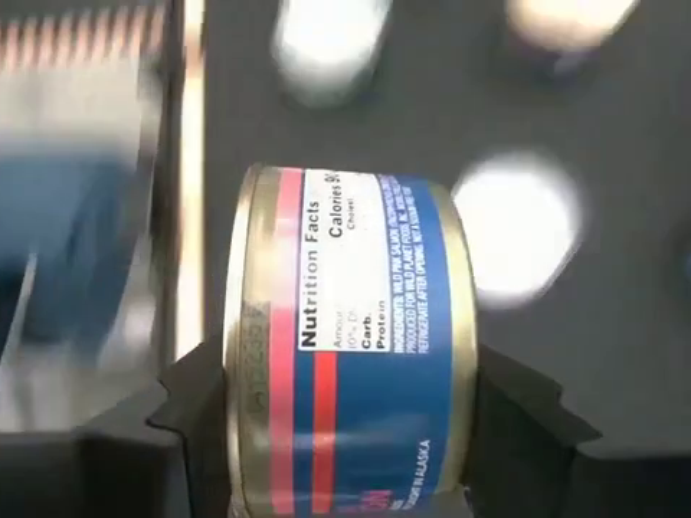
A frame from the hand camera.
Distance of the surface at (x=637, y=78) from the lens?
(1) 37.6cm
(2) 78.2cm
1
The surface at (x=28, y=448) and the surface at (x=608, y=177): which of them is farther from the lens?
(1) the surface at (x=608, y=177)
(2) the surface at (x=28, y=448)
1
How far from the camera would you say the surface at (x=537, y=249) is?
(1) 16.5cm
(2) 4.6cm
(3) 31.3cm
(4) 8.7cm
3
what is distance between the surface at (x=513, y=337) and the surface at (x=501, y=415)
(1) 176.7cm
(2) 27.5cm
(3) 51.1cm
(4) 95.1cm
2
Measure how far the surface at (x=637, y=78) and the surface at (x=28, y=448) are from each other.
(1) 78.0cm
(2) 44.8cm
2
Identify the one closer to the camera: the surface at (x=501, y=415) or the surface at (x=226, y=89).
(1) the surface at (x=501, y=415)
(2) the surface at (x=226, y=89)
1
